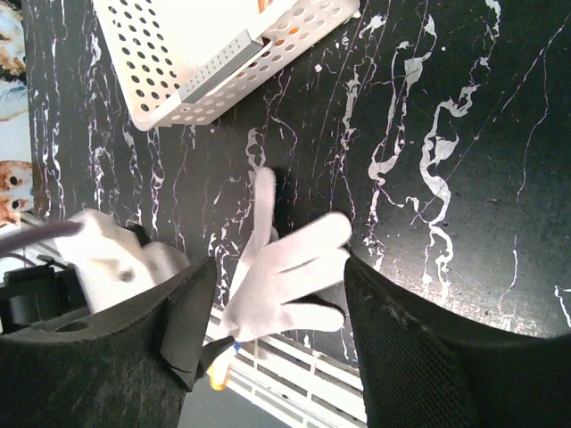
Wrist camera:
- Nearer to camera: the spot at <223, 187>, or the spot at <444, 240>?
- The nearer one is the spot at <444, 240>.
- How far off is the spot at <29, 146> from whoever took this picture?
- Somewhere near 69.7 cm.
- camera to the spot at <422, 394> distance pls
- 6.7 cm from the camera.
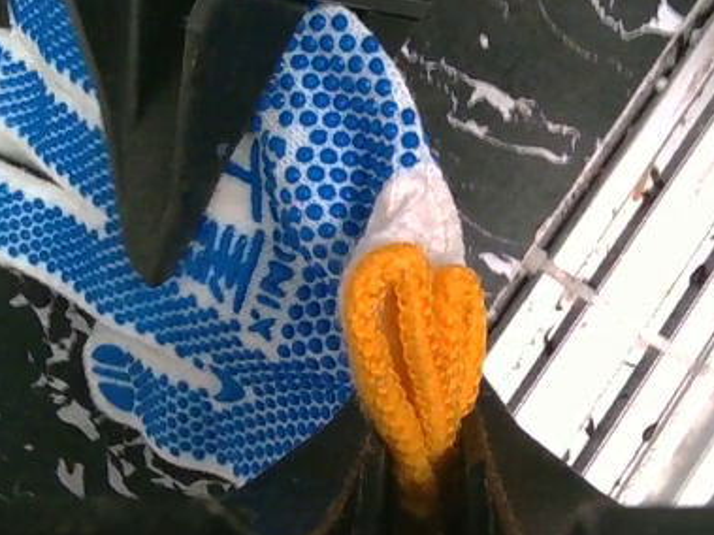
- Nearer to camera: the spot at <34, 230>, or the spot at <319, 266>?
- The nearer one is the spot at <319, 266>.
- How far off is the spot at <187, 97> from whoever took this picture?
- Somewhere near 14.0 cm.
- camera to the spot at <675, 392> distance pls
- 23.7 cm from the camera.
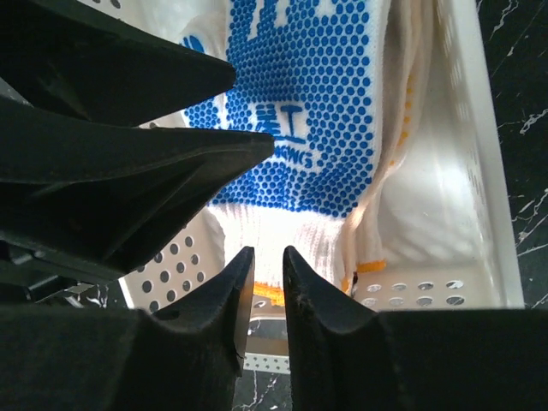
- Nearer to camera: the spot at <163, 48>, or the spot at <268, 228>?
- The nearer one is the spot at <163, 48>.
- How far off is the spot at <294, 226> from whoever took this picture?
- Somewhere near 17.7 cm.
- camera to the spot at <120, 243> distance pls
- 11.3 cm from the camera.
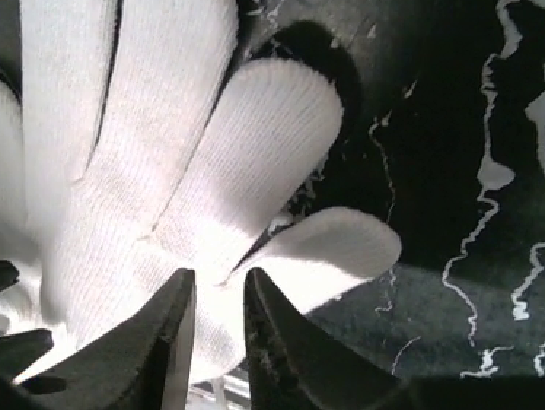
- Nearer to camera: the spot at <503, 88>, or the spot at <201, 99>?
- The nearer one is the spot at <503, 88>.
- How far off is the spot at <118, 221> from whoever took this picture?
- Somewhere near 17.2 cm.
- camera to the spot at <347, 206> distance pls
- 14.5 cm from the camera.
